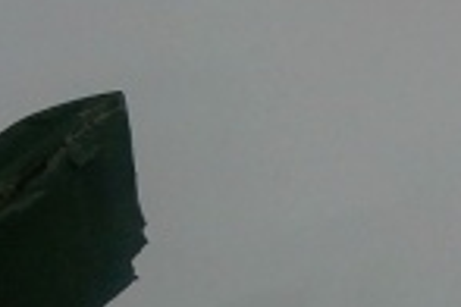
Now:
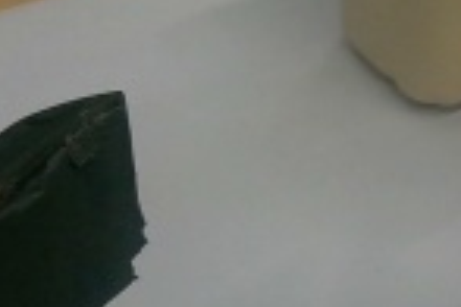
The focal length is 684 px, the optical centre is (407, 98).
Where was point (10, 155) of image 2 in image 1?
on the gripper
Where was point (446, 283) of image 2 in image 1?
out of view
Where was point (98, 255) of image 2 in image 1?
on the gripper
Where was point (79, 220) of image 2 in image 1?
on the gripper
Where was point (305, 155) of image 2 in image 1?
out of view
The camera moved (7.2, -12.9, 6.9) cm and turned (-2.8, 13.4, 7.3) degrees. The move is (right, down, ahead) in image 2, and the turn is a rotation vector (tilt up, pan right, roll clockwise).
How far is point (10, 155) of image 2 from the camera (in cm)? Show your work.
In image 1: it moves with the camera, so can't triangulate
Depth by eye: about 7.1 cm
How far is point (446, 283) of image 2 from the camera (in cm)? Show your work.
In image 1: out of view, so can't triangulate
Depth by eye: about 23.9 cm
